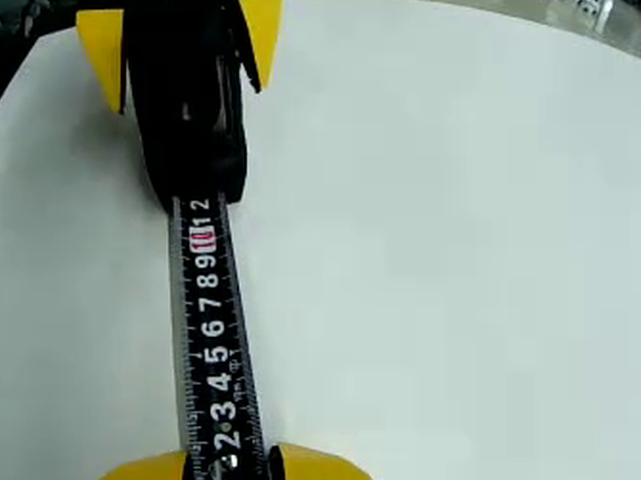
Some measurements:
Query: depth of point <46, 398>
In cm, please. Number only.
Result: 12
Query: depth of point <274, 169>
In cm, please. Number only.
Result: 20
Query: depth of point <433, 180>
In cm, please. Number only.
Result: 21
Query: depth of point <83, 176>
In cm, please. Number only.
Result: 19
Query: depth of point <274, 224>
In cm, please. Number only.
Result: 18
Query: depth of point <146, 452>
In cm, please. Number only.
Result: 12
